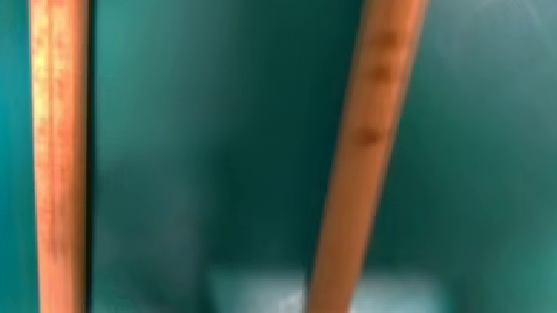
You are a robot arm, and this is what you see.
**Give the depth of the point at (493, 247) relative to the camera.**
8.1 cm

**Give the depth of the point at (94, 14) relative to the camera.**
7.5 cm

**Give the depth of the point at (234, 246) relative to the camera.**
8.4 cm

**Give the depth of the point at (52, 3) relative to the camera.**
7.1 cm

